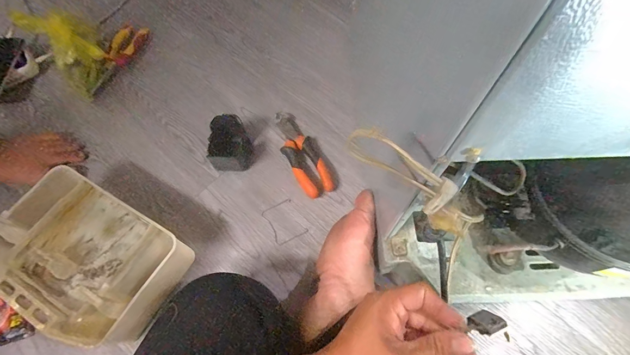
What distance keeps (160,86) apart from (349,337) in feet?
2.17

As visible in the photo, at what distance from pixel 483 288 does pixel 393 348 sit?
0.21 metres

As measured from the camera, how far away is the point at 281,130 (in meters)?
0.60

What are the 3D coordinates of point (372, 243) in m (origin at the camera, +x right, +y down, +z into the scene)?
(0.082, 0.092, 0.457)

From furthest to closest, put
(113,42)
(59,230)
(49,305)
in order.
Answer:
(113,42) > (59,230) > (49,305)

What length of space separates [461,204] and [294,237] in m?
0.26

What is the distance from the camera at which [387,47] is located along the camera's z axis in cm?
66.0

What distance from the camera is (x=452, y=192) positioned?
20.7 centimetres

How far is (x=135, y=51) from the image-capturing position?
0.71m

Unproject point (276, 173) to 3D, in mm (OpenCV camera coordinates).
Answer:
(-68, -7, 570)

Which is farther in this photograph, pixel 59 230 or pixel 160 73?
pixel 160 73

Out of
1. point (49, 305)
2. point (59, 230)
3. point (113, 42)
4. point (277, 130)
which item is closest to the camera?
point (49, 305)

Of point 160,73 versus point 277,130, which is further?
point 160,73

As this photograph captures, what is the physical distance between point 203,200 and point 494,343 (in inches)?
19.40

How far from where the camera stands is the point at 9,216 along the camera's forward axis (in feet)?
1.51

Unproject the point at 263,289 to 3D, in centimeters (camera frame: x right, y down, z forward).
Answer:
(-6.5, 14.2, 41.1)

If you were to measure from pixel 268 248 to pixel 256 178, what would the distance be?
0.13 meters

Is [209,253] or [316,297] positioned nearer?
[316,297]

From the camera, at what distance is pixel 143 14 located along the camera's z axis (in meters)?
0.79

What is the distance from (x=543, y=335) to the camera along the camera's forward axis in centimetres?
45.9

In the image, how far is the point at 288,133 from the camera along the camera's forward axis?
0.60 metres

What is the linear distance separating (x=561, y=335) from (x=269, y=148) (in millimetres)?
529

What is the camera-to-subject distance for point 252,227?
53.4cm
